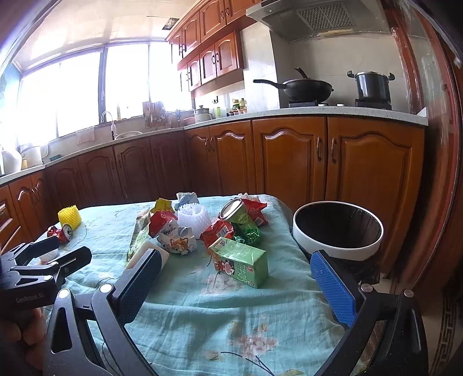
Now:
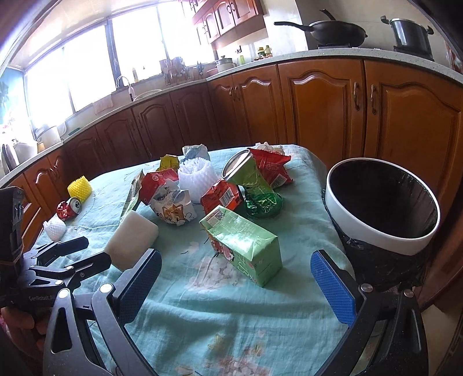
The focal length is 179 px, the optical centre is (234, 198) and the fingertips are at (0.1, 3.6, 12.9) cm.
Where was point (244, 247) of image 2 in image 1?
[246, 259]
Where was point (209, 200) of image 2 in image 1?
[208, 236]
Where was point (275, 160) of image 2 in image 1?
[256, 206]
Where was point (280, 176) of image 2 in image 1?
[258, 218]
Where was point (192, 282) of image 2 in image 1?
[204, 291]
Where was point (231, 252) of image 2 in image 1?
[233, 267]
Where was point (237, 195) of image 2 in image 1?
[231, 231]
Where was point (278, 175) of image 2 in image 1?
[257, 218]
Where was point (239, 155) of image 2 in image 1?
[232, 202]
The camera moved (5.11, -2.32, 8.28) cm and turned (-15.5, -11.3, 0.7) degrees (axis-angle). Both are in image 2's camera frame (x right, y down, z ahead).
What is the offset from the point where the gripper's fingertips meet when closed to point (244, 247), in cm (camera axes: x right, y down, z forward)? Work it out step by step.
In image 1: (246, 259)
Lens distortion: small
Without the rotation = (246, 259) rotated by (15.5, 11.3, -0.7) degrees = (281, 209)
Parallax in y = 209 - 247 = -38 px
Pixels from centre = 209 - 198 = 11 px
Depth = (focal length * move down - pixels from centre * move ahead) / parallax = (179 * (-2.32) - 11 * 8.28) / (-38) = (-415.28 - 91.08) / (-38) = -506.36 / (-38) = 13.3 cm
Right of the camera ~ 0.7 cm
Down from the camera ~ 3.8 cm
From the fingertips = (right, down, depth) - fingertips = (0.7, 3.8, 13.3) - (0.1, 3.6, 12.9) = (0.6, 0.2, 0.4) cm
Would the fingertips close on that exact spot? yes
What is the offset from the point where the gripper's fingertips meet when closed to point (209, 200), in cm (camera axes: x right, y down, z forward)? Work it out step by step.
In image 1: (208, 236)
Lens distortion: small
Without the rotation = (208, 236) rotated by (15.5, 11.3, -0.7) degrees = (244, 187)
Parallax in x = 244 - 209 = 35 px
Pixels from centre = 244 - 234 = 10 px
Depth = (focal length * move right - pixels from centre * move ahead) / parallax = (179 * 5.11 - 10 * 8.28) / 35 = (914.69 - 82.8) / 35 = 831.89 / 35 = 23.8 cm
Right of the camera ~ -3.4 cm
Down from the camera ~ 0.4 cm
From the fingertips = (right, down, depth) - fingertips = (-3.4, 0.4, 23.8) - (0.1, 3.6, 12.9) = (-3.5, -3.2, 10.9) cm
Would the fingertips close on that exact spot? no
